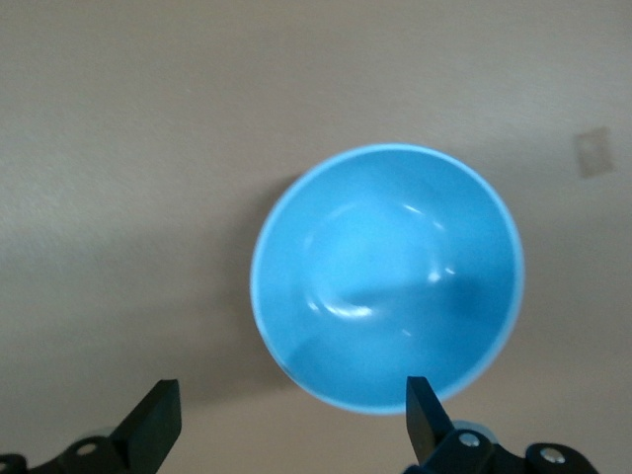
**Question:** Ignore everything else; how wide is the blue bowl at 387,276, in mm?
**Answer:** 138 millimetres

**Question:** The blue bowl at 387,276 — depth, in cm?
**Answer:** 23.9 centimetres

